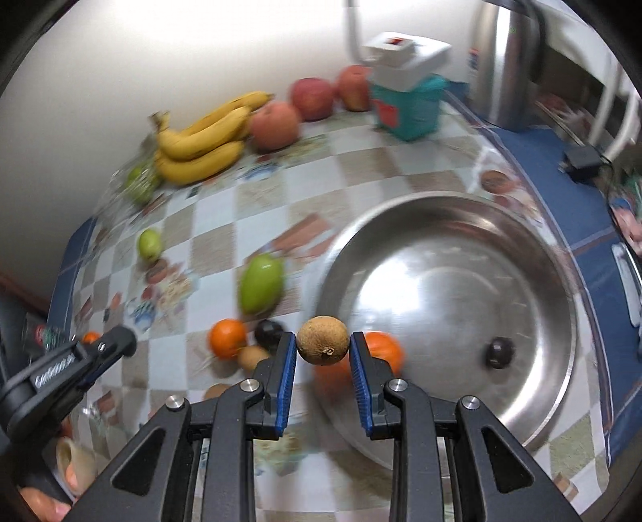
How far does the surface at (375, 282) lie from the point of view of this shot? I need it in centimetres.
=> 20.9
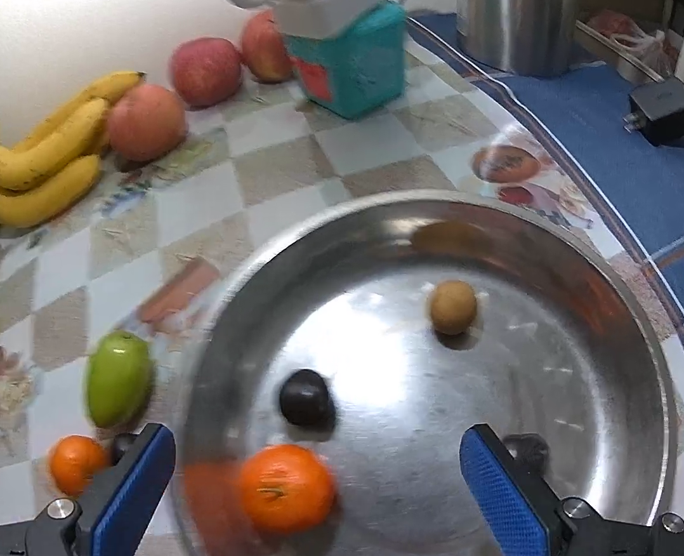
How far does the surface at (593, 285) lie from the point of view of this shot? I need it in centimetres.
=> 16.8
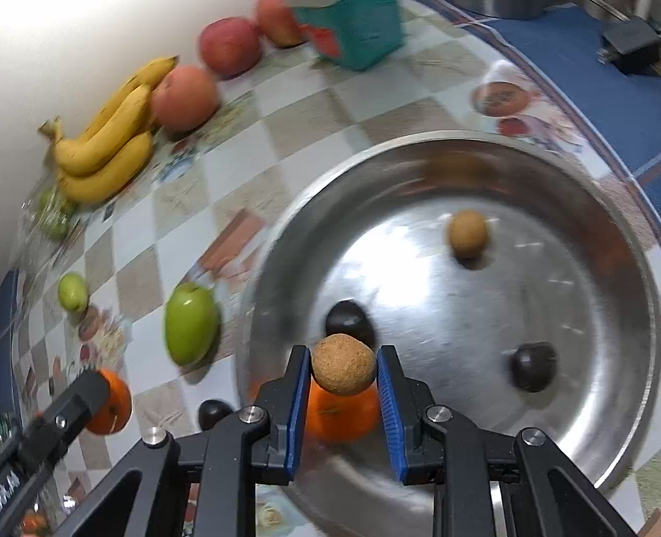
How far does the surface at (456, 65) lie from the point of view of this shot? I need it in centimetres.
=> 21.9
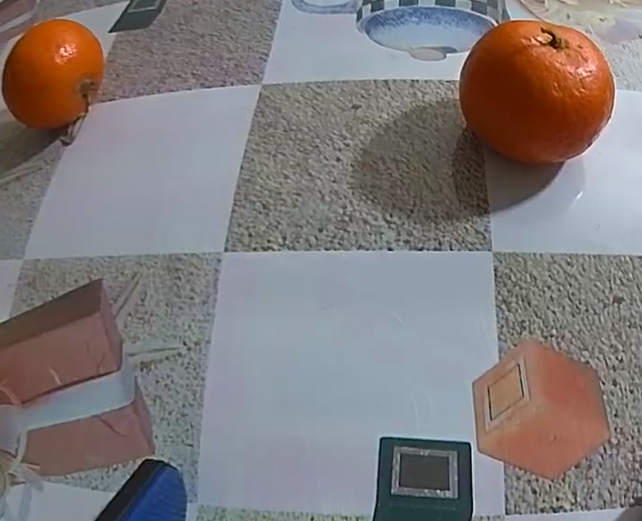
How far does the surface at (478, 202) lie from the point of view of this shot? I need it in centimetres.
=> 13.9
